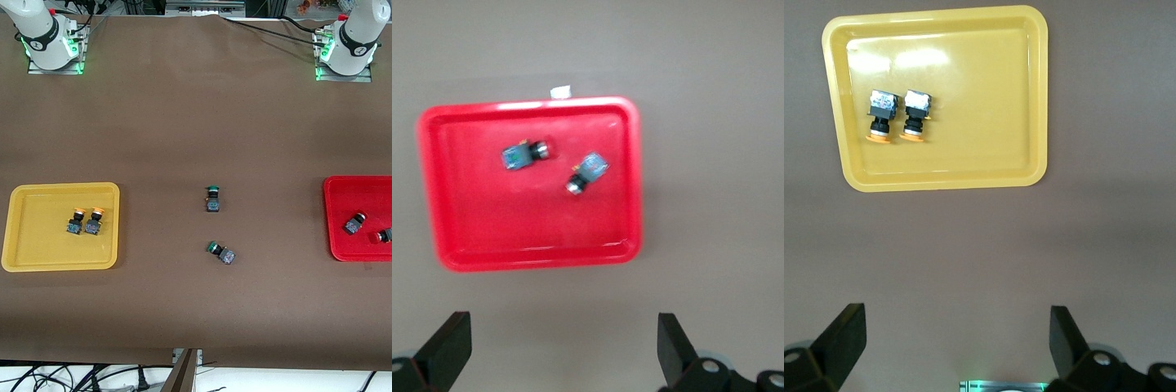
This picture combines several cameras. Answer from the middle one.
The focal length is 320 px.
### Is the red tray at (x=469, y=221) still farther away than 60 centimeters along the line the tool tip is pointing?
no

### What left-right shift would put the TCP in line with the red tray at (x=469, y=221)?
18.3 centimeters to the left

